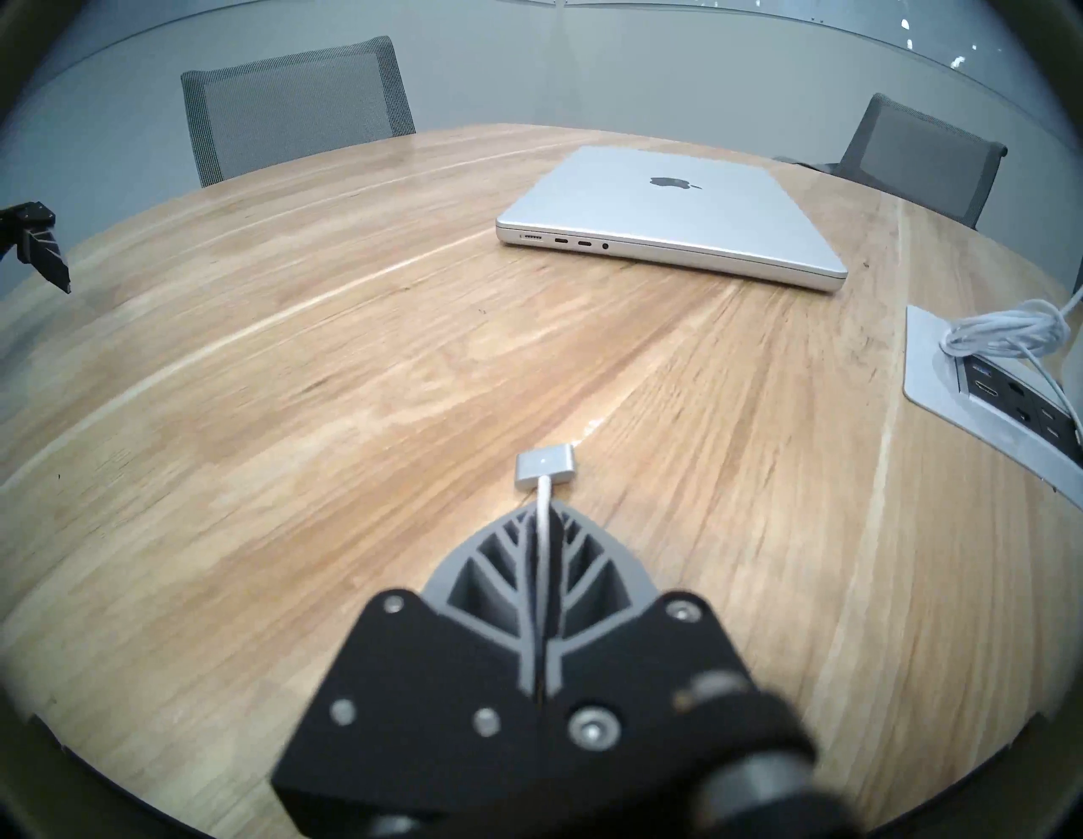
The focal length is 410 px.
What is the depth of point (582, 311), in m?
0.207
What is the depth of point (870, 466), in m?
0.133
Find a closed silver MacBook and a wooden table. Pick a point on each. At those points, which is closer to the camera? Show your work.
Closed silver MacBook: at (674, 205), depth: about 29.4 cm
Wooden table: at (295, 381), depth: about 16.5 cm
Comparison: 16.5 < 29.4
Closer: wooden table
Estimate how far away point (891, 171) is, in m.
0.945
